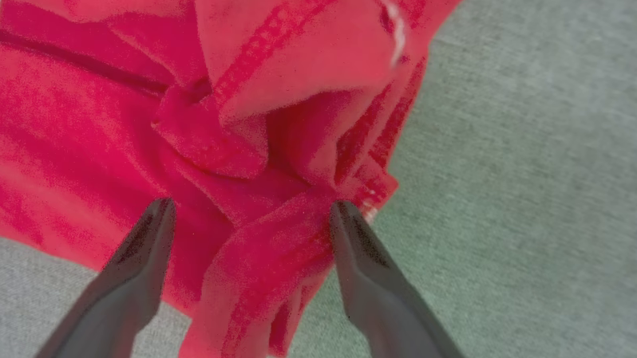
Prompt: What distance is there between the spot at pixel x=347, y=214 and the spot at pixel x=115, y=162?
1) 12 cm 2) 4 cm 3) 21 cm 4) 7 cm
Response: 4

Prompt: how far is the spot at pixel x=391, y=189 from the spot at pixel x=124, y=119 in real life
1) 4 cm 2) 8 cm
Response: 2

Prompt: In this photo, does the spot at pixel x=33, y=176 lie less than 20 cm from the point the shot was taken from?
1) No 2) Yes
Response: 2

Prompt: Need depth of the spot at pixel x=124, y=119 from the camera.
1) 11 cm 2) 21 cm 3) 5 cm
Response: 1

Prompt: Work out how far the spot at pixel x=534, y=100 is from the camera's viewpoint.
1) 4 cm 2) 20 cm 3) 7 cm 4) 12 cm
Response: 4

